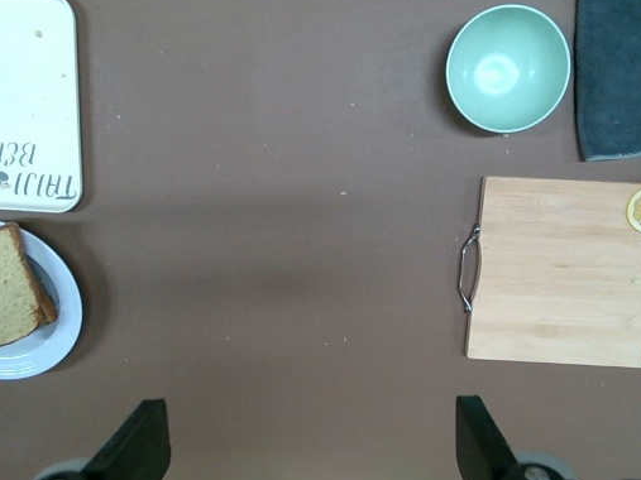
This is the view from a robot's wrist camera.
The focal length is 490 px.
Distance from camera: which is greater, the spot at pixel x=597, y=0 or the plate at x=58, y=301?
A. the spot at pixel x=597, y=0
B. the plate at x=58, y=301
B
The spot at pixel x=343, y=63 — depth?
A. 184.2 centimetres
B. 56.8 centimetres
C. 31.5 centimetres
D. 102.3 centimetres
B
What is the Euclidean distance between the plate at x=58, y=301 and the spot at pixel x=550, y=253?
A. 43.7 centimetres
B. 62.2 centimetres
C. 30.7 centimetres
B
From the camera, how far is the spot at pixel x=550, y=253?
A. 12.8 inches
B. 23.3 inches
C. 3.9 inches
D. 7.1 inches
B
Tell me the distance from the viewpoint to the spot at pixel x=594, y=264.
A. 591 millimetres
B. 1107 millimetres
A
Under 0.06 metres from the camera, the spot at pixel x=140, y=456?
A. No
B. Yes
A
